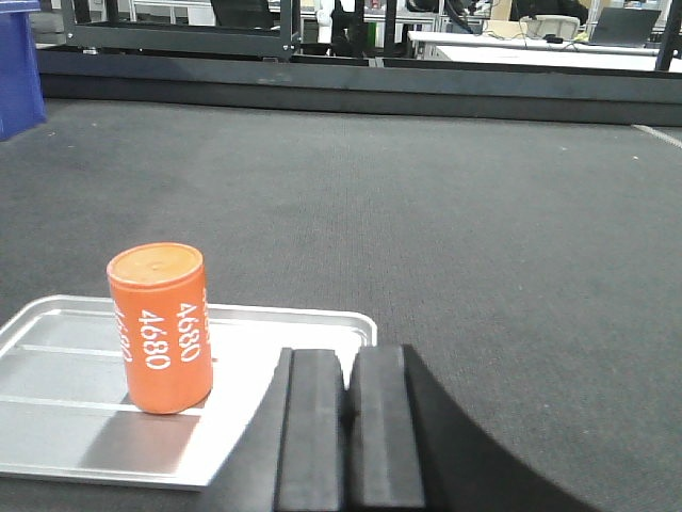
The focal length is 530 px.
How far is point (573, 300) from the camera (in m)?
0.409
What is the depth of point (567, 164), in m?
0.714
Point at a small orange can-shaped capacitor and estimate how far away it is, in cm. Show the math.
Position in the image: (157, 280)
Opposite edges: (151, 243), (179, 410)
Size in the image = sqrt((179 - 151)**2 + (410 - 243)**2) = 169 px
Actual size ~ 9.1 cm
Depth = focal length * actual size / size in the image = 530 * 9.1 / 169 = 28.5 cm
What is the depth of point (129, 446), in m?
0.268
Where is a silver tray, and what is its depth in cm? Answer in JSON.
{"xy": [71, 426], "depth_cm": 27.8}
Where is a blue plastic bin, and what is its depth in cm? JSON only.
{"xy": [22, 106], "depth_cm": 74.0}
